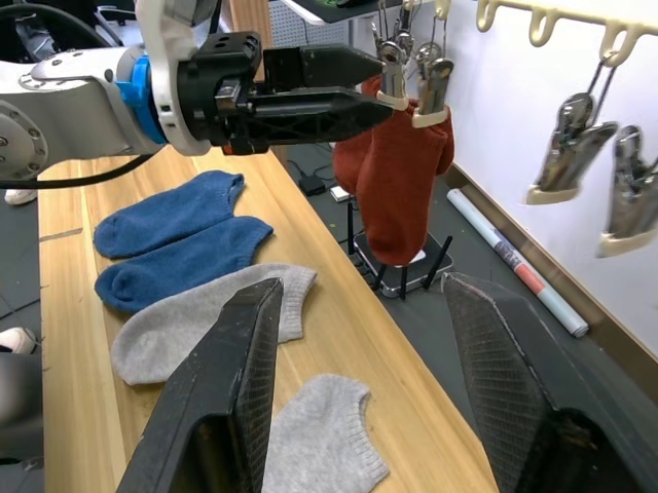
- Depth of the blue socks at (170, 212) from the viewer? Answer in a sentence.
- The estimated depth of the blue socks at (170, 212) from the camera is 47.5 cm.
- Give the depth of the spot at pixel (320, 243) relative to the camera. Answer in a sentence.
- The distance between the lens and the spot at pixel (320, 243) is 43.0 cm.
- Distance, the spot at pixel (246, 275) to the blue socks at (170, 212)? Answer in a sentence.
- As the crow flies, the spot at pixel (246, 275) to the blue socks at (170, 212) is 15.1 cm.
- From this vantage point, how far off is the spot at pixel (150, 306)? Answer in a sentence.
- From where the picture was taken, the spot at pixel (150, 306) is about 35.9 cm away.
- What distance separates the spot at pixel (150, 306) from the spot at pixel (559, 288)? Answer in a sentence.
- The estimated distance from the spot at pixel (559, 288) to the spot at pixel (150, 306) is 115.3 cm.
- Nearer to camera: the spot at pixel (270, 78), or the spot at pixel (246, 275)? Answer in a sentence.
- Between the spot at pixel (270, 78) and the spot at pixel (246, 275), the lens is nearest to the spot at pixel (270, 78).
- I need to know: is the spot at pixel (113, 368) over 80 cm from the camera?
- no
- How far off is the spot at pixel (559, 288) from whoever took this picture? Answer in a sentence.
- In this image, the depth of the spot at pixel (559, 288) is roughly 115.8 cm.
